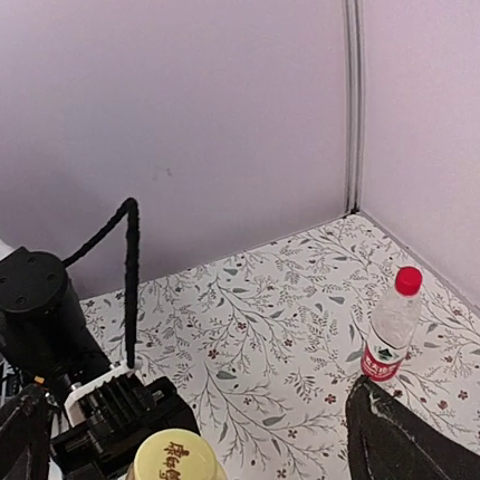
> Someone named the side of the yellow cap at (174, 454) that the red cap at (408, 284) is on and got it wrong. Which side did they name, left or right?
Left.
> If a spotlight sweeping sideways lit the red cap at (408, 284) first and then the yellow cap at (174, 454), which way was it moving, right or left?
Left.
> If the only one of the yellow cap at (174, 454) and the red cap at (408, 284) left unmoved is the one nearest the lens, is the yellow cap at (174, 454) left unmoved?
Yes.
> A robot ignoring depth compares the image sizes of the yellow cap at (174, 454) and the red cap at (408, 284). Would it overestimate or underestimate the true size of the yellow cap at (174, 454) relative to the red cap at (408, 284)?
Overestimate.
